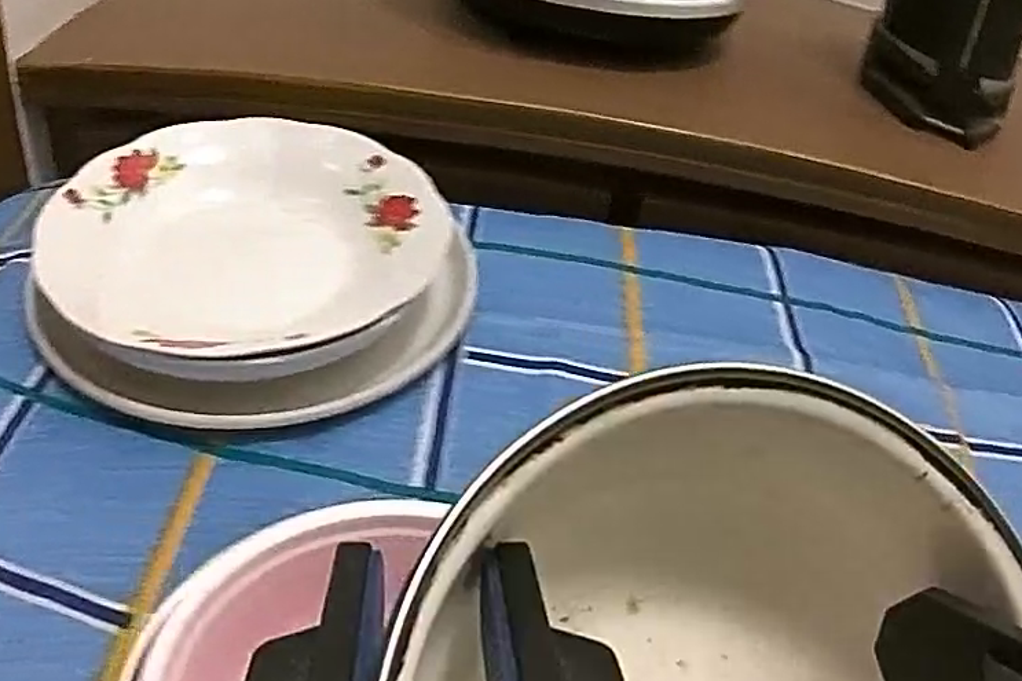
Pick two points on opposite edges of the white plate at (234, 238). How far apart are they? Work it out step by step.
Real span ≈ 17.9 cm
Edge pixels: (34, 258), (451, 216)
Span in pixels = √((451 - 34)² + (258 - 216)²) = 419 px
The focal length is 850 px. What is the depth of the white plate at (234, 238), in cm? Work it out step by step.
Distance from the camera = focal length × real span / span in pixels = 850 × 17.9 / 419 = 36.3 cm
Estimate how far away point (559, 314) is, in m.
0.376
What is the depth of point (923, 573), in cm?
11.8
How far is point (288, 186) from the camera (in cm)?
40.4
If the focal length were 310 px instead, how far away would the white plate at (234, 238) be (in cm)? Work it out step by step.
Distance from the camera = focal length × real span / span in pixels = 310 × 17.9 / 419 = 13.2 cm
